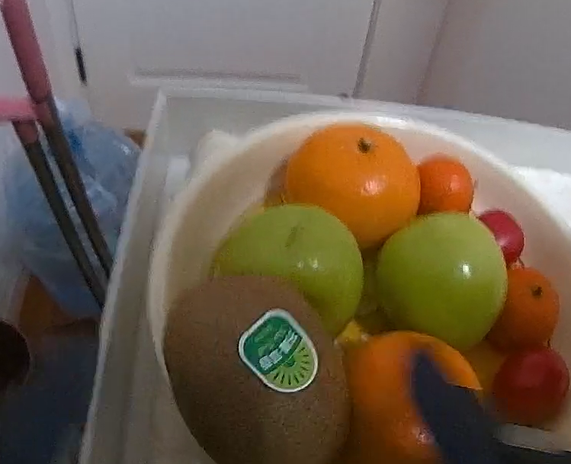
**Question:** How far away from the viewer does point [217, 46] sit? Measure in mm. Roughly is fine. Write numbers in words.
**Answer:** one thousand one hundred nineteen millimetres

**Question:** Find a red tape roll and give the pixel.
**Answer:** can't see any red tape roll

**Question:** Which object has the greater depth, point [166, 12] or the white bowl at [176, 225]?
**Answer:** point [166, 12]

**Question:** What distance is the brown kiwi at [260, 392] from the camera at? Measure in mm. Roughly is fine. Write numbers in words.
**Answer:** one hundred ten millimetres

